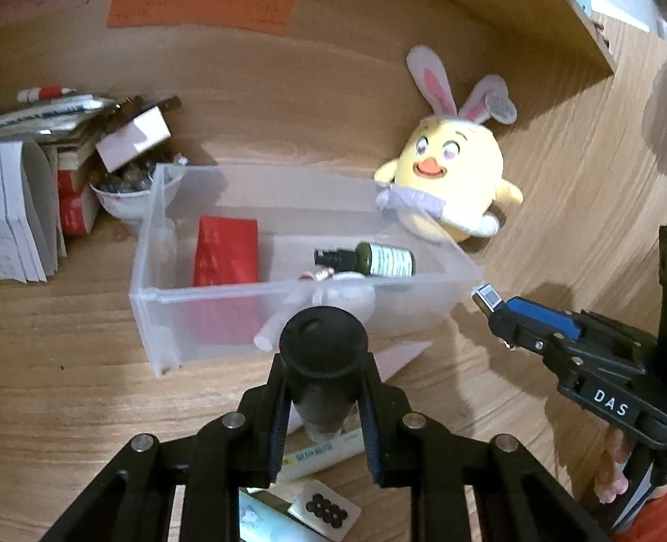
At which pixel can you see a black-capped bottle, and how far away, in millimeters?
(323, 347), 86 millimeters

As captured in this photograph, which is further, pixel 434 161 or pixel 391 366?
pixel 434 161

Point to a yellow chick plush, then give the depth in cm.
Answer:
[453, 172], 34.6 cm

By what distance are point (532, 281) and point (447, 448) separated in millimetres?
401

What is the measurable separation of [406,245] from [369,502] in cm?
25.9

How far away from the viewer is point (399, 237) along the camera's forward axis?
34.7cm

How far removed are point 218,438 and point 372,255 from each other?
226 millimetres

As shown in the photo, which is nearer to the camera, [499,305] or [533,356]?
[499,305]

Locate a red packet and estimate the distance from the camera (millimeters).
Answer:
(226, 249), 252 millimeters

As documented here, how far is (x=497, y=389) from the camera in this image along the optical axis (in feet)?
0.810

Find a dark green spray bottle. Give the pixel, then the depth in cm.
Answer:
(375, 259), 27.5 cm

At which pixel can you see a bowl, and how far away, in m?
[123,199], 0.232 m

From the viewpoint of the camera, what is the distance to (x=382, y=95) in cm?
38.0

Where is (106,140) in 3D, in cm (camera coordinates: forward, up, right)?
(21.2, 12.7, -21.3)

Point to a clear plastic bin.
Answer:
[206, 294]

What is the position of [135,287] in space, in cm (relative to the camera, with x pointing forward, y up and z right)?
(13.0, -0.7, -9.8)

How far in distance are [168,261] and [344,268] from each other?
0.519 ft

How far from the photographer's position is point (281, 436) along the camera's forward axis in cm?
7.9

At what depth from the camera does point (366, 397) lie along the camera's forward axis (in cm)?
8.8

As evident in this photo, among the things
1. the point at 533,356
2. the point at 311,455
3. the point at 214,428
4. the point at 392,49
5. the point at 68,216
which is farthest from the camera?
the point at 392,49

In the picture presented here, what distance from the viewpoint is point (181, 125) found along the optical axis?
303 mm

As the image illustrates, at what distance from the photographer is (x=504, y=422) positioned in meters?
0.217

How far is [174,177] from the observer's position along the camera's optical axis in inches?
9.58
